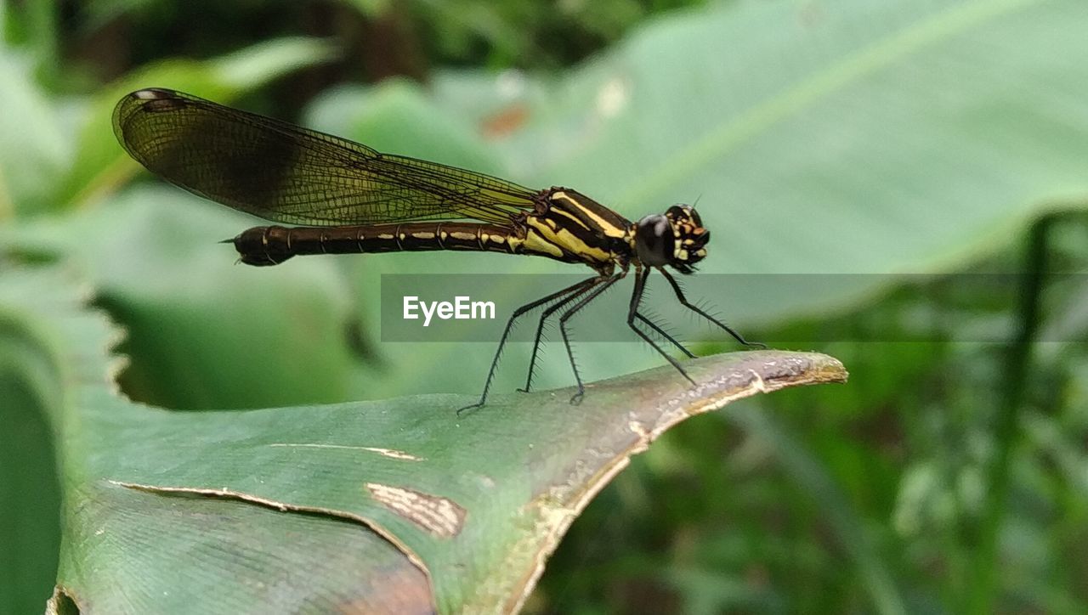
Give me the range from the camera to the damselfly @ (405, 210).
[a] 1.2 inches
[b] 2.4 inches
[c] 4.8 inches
b
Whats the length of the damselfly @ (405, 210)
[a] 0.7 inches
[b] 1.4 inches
b
